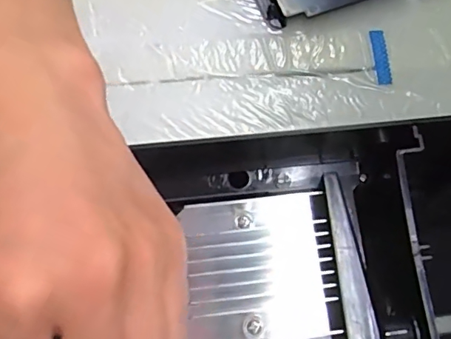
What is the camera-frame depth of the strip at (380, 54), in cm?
41.4
